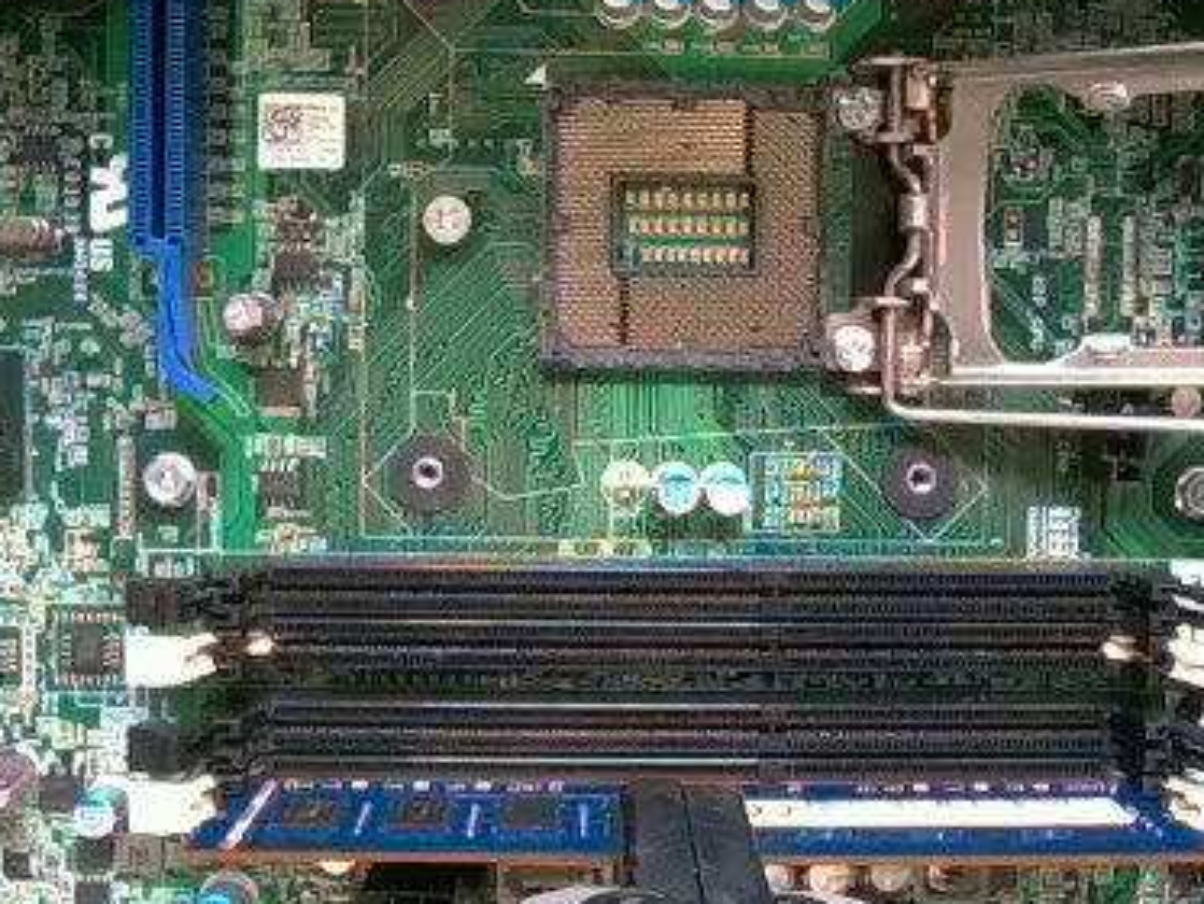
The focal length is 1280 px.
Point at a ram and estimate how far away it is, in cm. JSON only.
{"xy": [434, 818], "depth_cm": 17.7}
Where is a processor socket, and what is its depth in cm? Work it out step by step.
Position in the image: (673, 224)
Endpoints: (679, 365), (684, 88)
Apparent size = sqrt((684 - 679)^2 + (365 - 88)^2) = 277 px
Real size ≈ 4.2 cm
Depth = focal length * real size / apparent size = 1280 * 4.2 / 277 = 19.4 cm
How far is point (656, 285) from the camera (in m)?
0.194
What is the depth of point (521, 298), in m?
0.194
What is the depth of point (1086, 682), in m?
0.194
